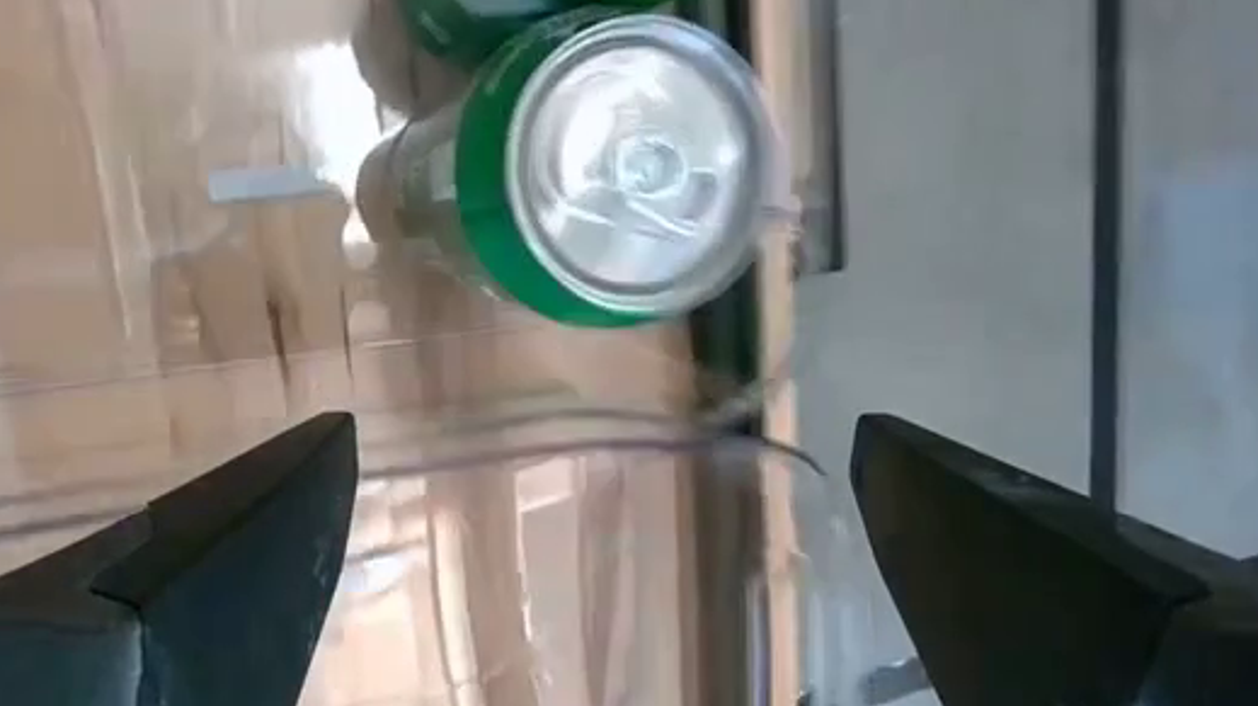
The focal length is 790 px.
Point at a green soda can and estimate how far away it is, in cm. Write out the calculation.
Pixel: (575, 188)
Edges: (518, 299), (643, 14)
Span in pixels = √((643 - 518)² + (299 - 14)²) = 311 px
True span ≈ 5.6 cm
Depth = focal length × true span / span in pixels = 790 × 5.6 / 311 = 14.2 cm
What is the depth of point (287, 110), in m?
0.242
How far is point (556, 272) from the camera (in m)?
0.140
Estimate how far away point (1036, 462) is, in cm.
151.1
